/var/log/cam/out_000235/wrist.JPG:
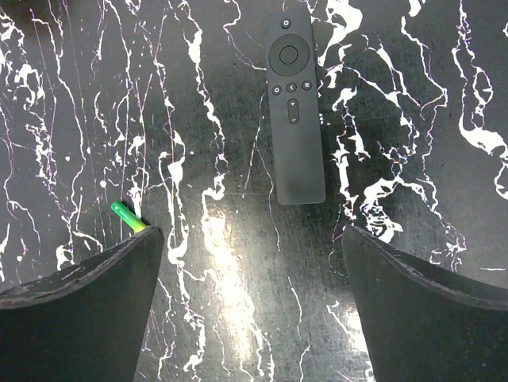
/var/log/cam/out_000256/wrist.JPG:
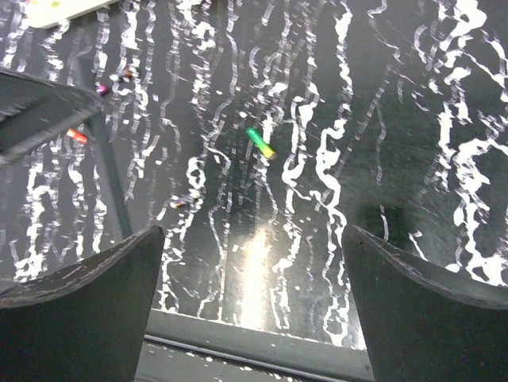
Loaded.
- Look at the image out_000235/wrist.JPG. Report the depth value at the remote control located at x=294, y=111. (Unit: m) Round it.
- Its depth is about 0.24 m.
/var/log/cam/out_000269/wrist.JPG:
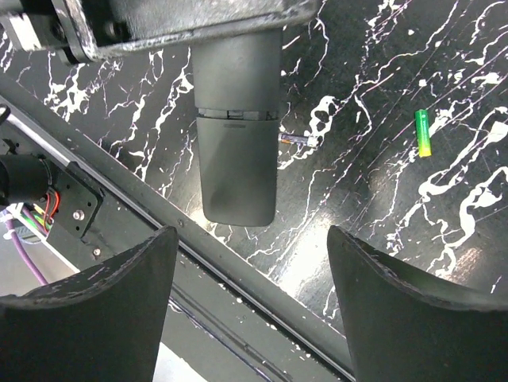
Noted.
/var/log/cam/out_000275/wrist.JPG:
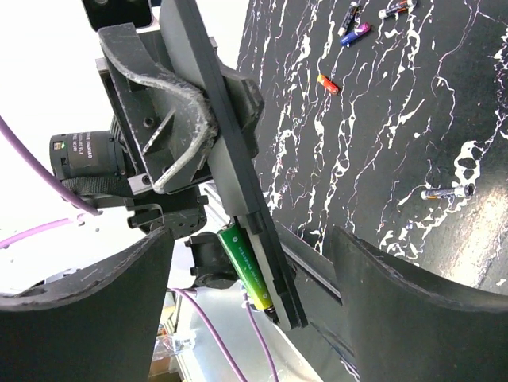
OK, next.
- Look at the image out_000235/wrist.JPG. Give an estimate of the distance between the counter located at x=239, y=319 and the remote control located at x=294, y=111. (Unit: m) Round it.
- That's roughly 0.18 m.
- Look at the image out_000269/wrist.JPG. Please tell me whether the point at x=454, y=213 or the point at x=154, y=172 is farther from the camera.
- It's the point at x=154, y=172.
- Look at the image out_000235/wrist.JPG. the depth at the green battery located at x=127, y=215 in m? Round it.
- I'd estimate 0.29 m.
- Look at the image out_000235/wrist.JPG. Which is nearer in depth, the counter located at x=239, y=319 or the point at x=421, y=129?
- That's the point at x=421, y=129.
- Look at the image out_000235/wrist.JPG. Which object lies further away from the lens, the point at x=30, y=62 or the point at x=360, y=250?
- That would be the point at x=30, y=62.
